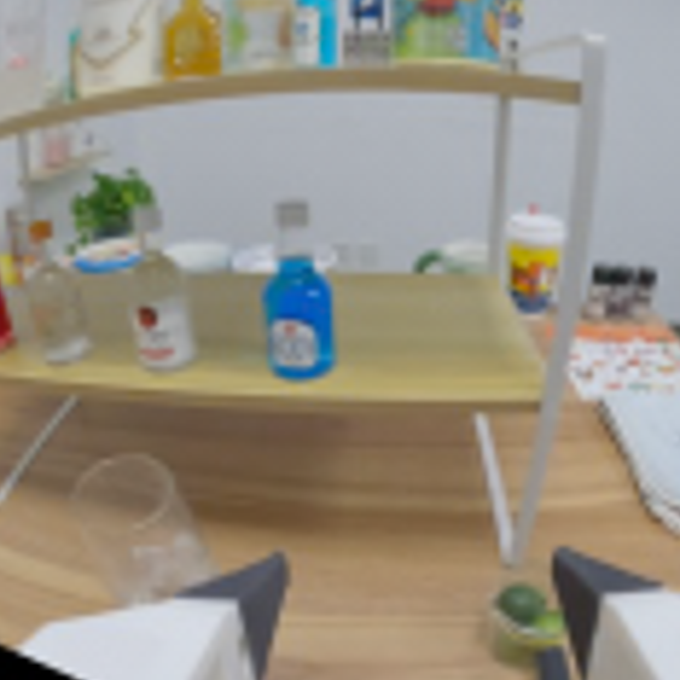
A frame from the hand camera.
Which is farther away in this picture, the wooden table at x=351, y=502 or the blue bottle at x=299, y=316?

wooden table

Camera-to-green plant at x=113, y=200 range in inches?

55.7

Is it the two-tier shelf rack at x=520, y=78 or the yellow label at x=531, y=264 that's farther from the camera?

yellow label

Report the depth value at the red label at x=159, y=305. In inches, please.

11.2

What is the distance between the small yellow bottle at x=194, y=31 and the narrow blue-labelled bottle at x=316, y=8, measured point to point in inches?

3.6

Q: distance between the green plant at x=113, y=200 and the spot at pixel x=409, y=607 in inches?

57.5

